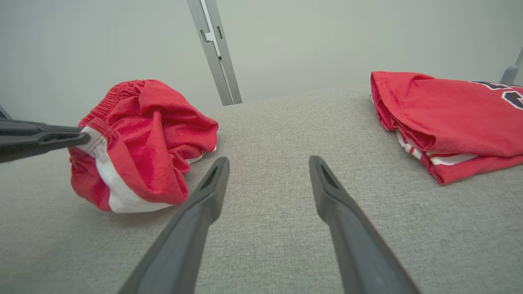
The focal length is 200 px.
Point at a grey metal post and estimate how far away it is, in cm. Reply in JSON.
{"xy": [211, 50], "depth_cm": 66.3}
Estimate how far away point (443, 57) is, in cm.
63.1
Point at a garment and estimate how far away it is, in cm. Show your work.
Pixel: (143, 143)
Endpoints: (104, 210), (174, 90)
Apparent size = √((174 − 104)² + (210 − 90)²) = 139 px
True size ≈ 15.7 cm
Distance from the camera = focal length × true size ÷ apparent size = 200 × 15.7 ÷ 139 = 22.6 cm
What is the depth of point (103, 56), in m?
0.689
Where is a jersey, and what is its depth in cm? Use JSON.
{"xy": [449, 119], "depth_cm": 22.5}
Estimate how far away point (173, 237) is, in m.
0.062
